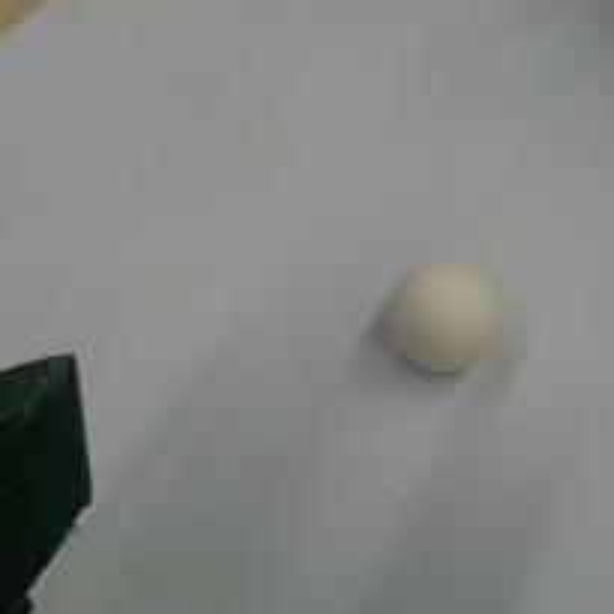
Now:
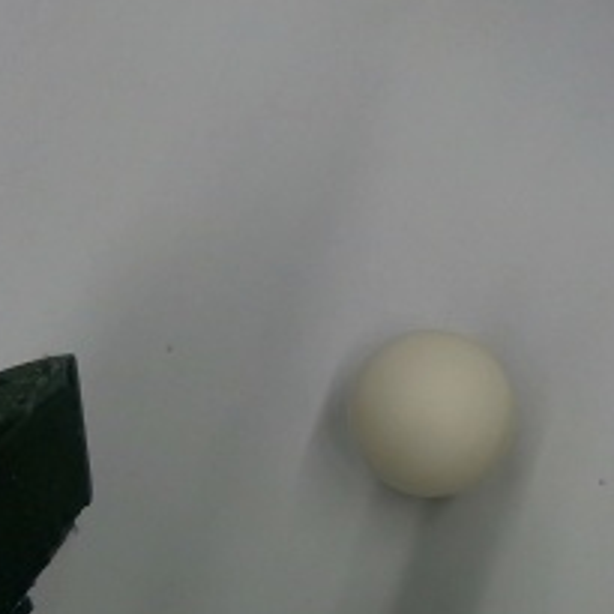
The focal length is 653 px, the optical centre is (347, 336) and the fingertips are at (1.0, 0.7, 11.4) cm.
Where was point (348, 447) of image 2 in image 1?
[381, 338]
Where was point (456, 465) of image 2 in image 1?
[459, 351]
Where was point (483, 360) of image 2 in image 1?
[485, 281]
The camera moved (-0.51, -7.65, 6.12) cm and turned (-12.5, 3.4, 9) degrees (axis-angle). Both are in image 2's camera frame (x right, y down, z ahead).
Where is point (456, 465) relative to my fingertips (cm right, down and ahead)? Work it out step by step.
Same point in image 1: (459, 351)
Lens distortion: small
Corrected for the turn = (459, 351) rotated by (12.5, -3.4, -9) degrees = (411, 193)
Shift in y = 193 - 465 = -272 px
Pixels from centre = 193 - 336 = -143 px
Depth = (focal length * move down - pixels from centre * move ahead) / shift = (653 * (-7.65) - (-143) * 6.12) / (-272) = (-4995.45 - (-875.16)) / (-272) = -4120.29 / (-272) = 15.1 cm
Right of the camera = (x - centre x) * depth / focal length = (456 - 347) * 15.1 / 653 = 2.5 cm
Down from the camera = (y - centre y) * depth / focal length = (465 - 336) * 15.1 / 653 = 3.0 cm
Offset = (right, down, depth) - fingertips = (2.5, 3.0, 15.1) - (1.0, 0.7, 11.4) = (1.5, 2.3, 3.7) cm
Between the fingers? no
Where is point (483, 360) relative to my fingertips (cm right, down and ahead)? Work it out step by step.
Same point in image 1: (485, 281)
Lens distortion: small
Corrected for the turn = (485, 281) rotated by (12.5, -3.4, -9) degrees = (428, 115)
Shift in y = 115 - 360 = -245 px
Pixels from centre = 115 - 336 = -221 px
Depth = (focal length * move down - pixels from centre * move ahead) / shift = (653 * (-7.65) - (-221) * 6.12) / (-245) = (-4995.45 - (-1352.52)) / (-245) = -3642.93 / (-245) = 14.9 cm
Right of the camera = (x - centre x) * depth / focal length = (483 - 347) * 14.9 / 653 = 3.1 cm
Down from the camera = (y - centre y) * depth / focal length = (360 - 336) * 14.9 / 653 = 0.5 cm
Offset = (right, down, depth) - fingertips = (3.1, 0.5, 14.9) - (1.0, 0.7, 11.4) = (2.1, -0.2, 3.5) cm
Between the fingers? no
